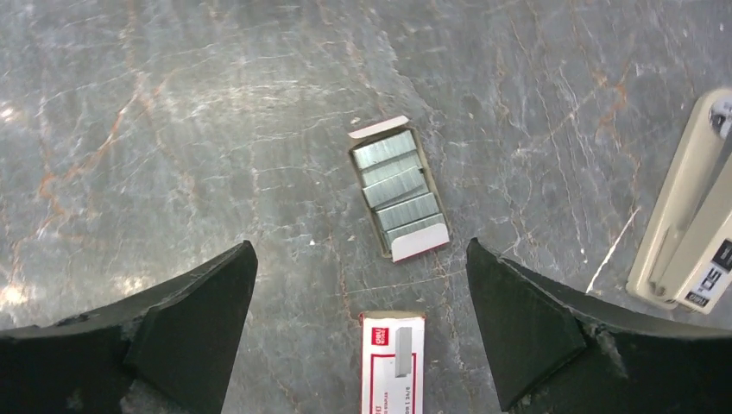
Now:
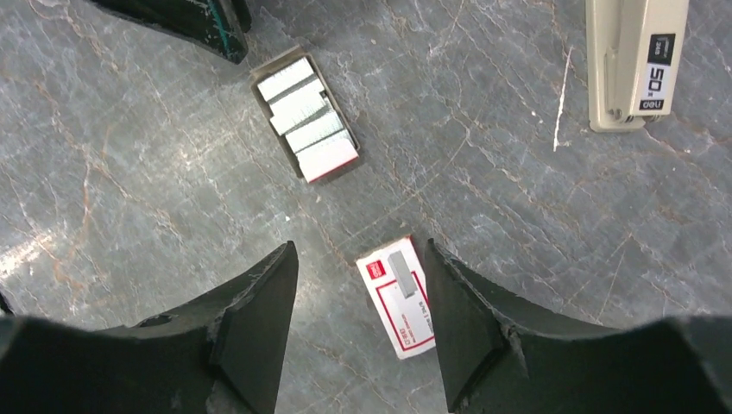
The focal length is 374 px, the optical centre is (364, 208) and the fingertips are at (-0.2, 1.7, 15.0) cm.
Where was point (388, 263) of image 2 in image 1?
[394, 335]
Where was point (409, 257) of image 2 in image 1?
[416, 338]
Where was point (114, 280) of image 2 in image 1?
[101, 223]
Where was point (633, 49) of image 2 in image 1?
[702, 243]
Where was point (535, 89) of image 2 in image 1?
[593, 229]
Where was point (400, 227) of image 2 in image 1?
[417, 301]
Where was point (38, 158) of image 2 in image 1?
[86, 62]
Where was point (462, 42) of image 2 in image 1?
[548, 156]
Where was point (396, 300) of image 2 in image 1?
[385, 375]
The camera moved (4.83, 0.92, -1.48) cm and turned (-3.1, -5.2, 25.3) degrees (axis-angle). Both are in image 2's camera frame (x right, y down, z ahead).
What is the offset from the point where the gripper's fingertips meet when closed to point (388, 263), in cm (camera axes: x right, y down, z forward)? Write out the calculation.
In image 1: (394, 335)
Lens distortion: small
Corrected for the turn = (394, 335) rotated by (3.1, 5.2, -25.3) degrees = (474, 283)
Parallax in x = 474 - 388 = 86 px
Pixels from centre = 474 - 364 = 110 px
Depth = (focal length * move right - pixels from centre * move ahead) / parallax = (374 * 4.83 - 110 * (-1.48)) / 86 = (1806.42 - (-162.8)) / 86 = 1969.22 / 86 = 22.9 cm
Right of the camera = (x - centre x) * depth / focal length = (388 - 364) * 22.9 / 374 = 1.5 cm
Down from the camera = (y - centre y) * depth / focal length = (263 - 208) * 22.9 / 374 = 3.4 cm
Offset = (right, down, depth) - fingertips = (1.5, 3.4, 22.9) - (-0.2, 1.7, 15.0) = (1.7, 1.7, 7.9) cm
Between the fingers? no
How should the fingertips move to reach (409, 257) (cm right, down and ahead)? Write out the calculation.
In image 1: (416, 338)
Lens distortion: small
Corrected for the turn = (416, 338) rotated by (3.1, 5.2, -25.3) degrees = (496, 277)
Parallax in x = 496 - 409 = 87 px
Pixels from centre = 496 - 364 = 132 px
Depth = (focal length * move right - pixels from centre * move ahead) / parallax = (374 * 4.83 - 132 * (-1.48)) / 87 = (1806.42 - (-195.36)) / 87 = 2001.78 / 87 = 23.0 cm
Right of the camera = (x - centre x) * depth / focal length = (409 - 364) * 23.0 / 374 = 2.8 cm
Down from the camera = (y - centre y) * depth / focal length = (257 - 208) * 23.0 / 374 = 3.0 cm
Offset = (right, down, depth) - fingertips = (2.8, 3.0, 23.0) - (-0.2, 1.7, 15.0) = (3.0, 1.3, 8.0) cm
Between the fingers? no
